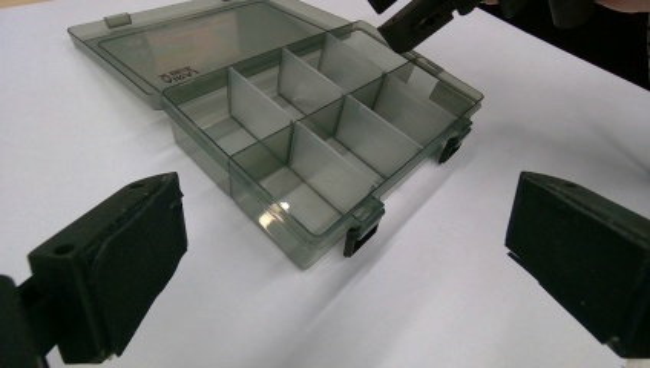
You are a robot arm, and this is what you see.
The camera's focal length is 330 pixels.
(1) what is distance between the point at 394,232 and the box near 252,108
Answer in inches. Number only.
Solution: 4.9
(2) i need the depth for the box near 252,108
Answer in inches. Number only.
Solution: 8.7
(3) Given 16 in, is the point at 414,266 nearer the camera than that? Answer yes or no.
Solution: yes
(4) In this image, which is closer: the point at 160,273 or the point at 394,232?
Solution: point at 160,273
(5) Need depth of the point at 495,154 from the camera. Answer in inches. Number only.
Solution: 11.3
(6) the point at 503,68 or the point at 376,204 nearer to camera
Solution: point at 376,204
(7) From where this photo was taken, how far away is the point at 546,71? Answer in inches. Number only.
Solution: 16.3
